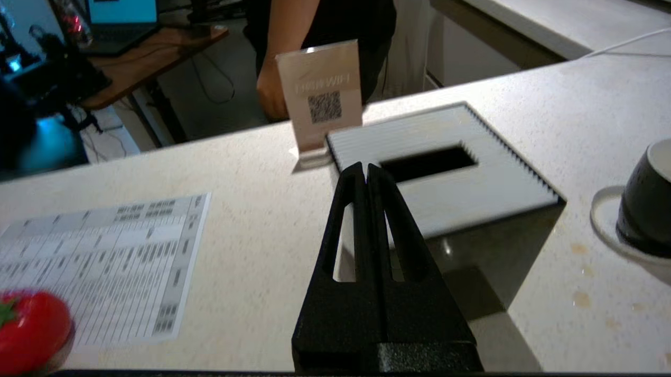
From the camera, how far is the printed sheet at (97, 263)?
Measured from the camera, the printed sheet at (97, 263) is 40.9 centimeters away.
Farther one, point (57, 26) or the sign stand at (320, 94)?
Between point (57, 26) and the sign stand at (320, 94), the one lying at greater depth is point (57, 26).
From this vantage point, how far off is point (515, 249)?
The camera depth at point (515, 249) is 24.3 centimeters.
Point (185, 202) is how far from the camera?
Point (185, 202) appears at a camera distance of 47.7 centimeters.
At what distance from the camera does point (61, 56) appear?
The picture puts point (61, 56) at a depth of 88.4 centimeters.
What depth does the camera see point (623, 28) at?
Measured from the camera, point (623, 28) is 68.9 centimeters away.
